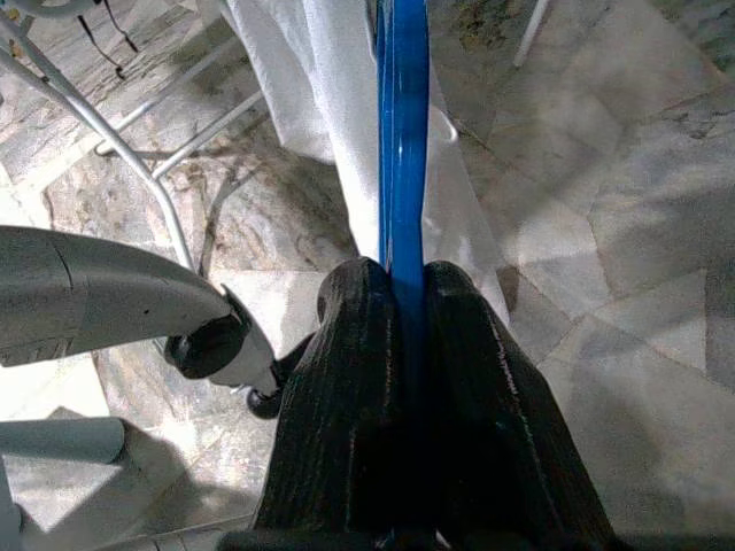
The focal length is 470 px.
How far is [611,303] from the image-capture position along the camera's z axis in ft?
2.258

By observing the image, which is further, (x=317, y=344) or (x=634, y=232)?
(x=634, y=232)

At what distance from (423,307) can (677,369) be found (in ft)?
2.298

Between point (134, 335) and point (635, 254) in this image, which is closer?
point (134, 335)

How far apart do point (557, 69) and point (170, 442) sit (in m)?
0.976

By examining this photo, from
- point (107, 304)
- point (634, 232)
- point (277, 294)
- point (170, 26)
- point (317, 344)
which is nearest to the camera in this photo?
point (317, 344)

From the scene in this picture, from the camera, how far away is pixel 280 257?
0.868m

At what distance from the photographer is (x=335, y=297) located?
80 millimetres

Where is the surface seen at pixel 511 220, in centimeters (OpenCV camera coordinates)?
(24.4, -8.5, 78.6)

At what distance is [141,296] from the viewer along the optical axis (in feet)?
1.160

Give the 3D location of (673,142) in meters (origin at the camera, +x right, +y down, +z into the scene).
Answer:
(0.508, -0.214, 0.767)

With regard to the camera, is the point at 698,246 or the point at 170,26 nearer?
the point at 698,246

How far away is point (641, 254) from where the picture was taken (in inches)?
27.76

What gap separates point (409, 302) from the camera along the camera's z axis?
7.9 cm

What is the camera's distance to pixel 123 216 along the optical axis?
1032 mm

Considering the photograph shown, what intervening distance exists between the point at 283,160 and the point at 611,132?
620mm

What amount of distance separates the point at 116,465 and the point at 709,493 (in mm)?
883

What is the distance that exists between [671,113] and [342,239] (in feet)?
1.993

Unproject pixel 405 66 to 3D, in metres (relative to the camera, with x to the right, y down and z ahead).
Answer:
(0.007, -0.035, 0.080)

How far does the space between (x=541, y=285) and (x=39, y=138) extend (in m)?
1.326

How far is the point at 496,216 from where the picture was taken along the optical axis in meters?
0.796

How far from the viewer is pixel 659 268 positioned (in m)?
0.689

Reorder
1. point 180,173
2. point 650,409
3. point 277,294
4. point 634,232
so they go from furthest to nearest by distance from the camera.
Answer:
1. point 180,173
2. point 277,294
3. point 634,232
4. point 650,409
